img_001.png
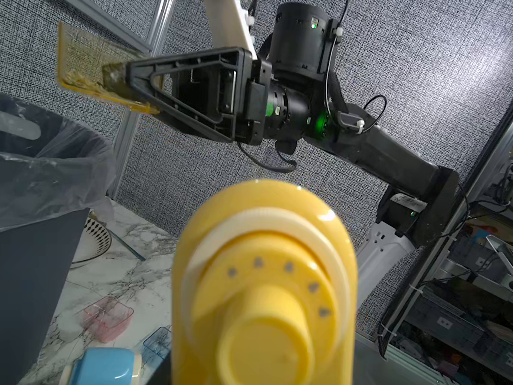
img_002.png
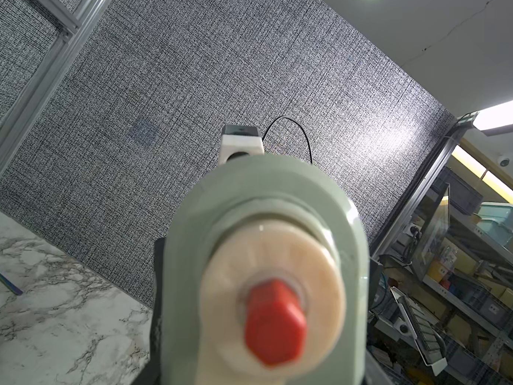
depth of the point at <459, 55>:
155 centimetres
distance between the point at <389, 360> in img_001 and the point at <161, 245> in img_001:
68 centimetres
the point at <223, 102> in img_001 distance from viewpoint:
21 centimetres
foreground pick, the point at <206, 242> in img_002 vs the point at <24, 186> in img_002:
the point at <206, 242> in img_002
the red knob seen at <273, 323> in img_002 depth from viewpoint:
5 centimetres
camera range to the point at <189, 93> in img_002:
69 centimetres
